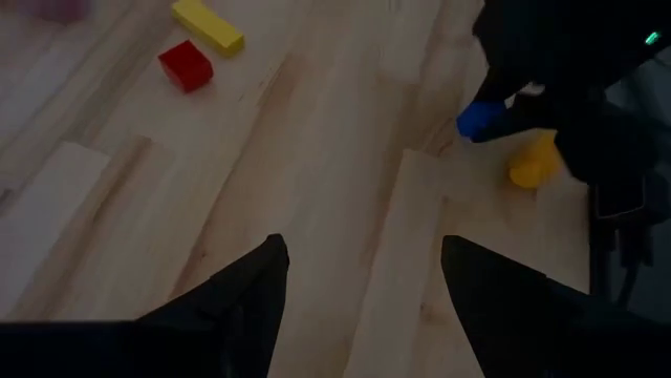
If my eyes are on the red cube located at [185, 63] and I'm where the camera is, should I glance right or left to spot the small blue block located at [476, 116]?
Right
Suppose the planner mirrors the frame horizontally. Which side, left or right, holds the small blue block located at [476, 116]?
Left
